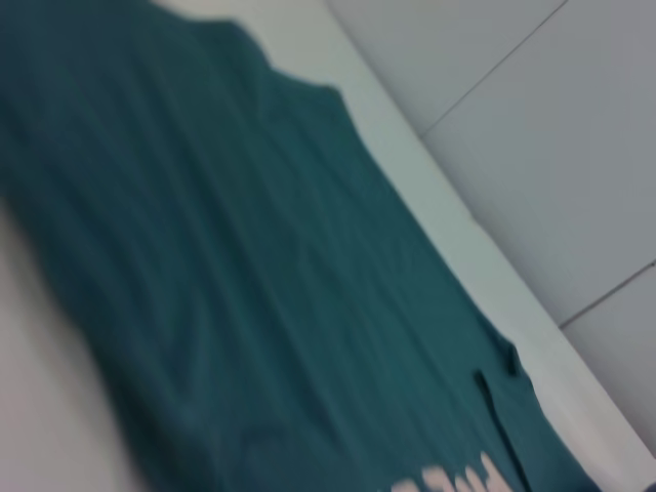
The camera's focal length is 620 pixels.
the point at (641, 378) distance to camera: 87.2 cm.
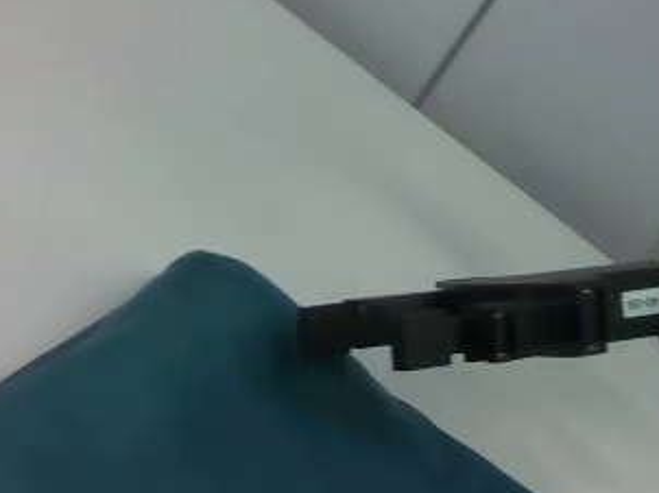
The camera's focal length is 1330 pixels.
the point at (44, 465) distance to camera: 43.5 cm.
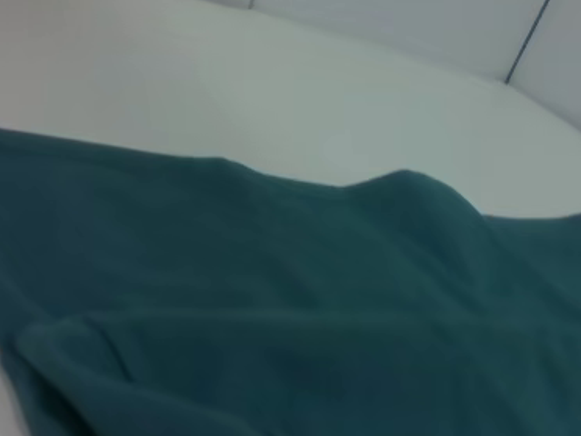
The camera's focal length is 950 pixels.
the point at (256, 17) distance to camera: 98.7 cm.
